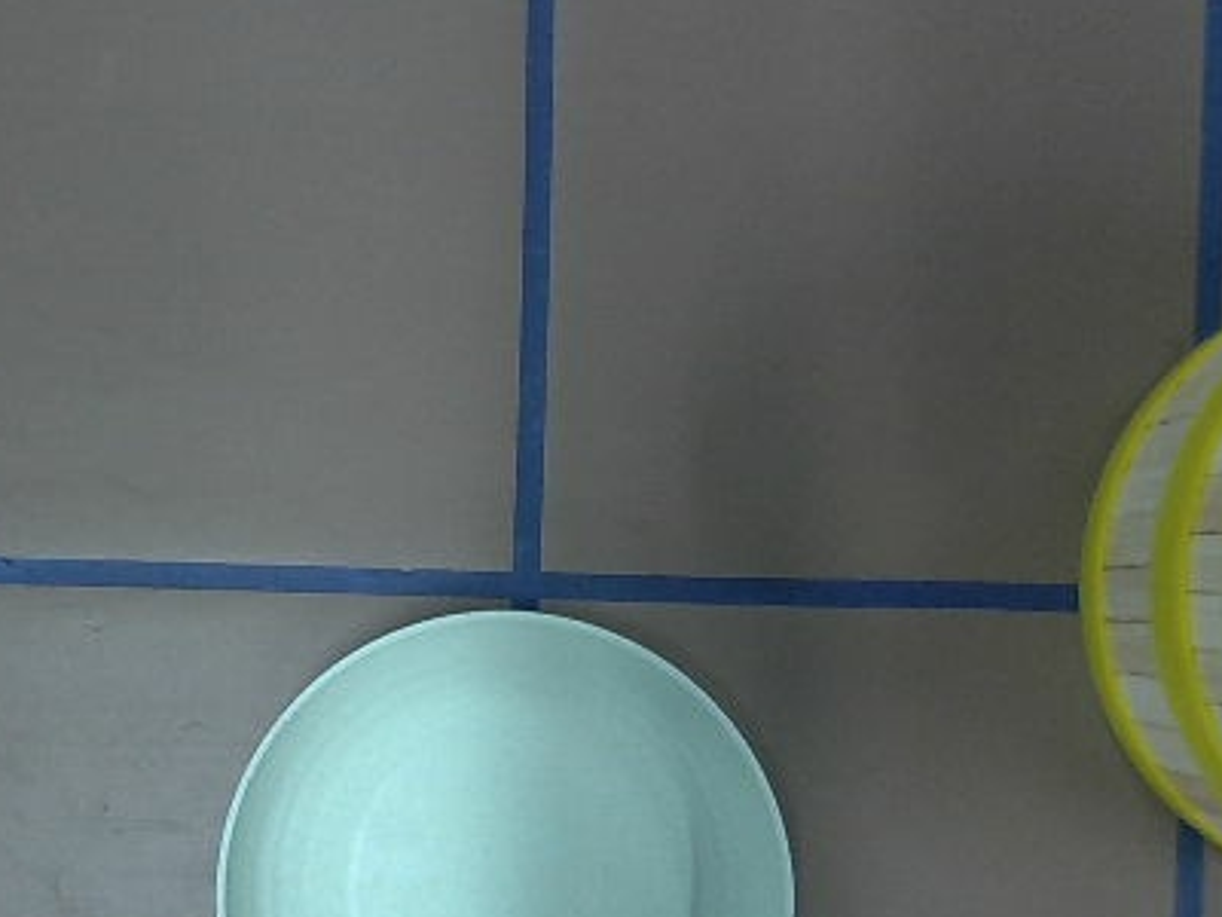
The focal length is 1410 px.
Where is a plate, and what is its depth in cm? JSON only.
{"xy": [508, 857], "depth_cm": 51.5}
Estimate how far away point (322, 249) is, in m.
0.521
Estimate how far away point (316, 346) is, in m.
0.521
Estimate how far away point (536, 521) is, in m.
0.518
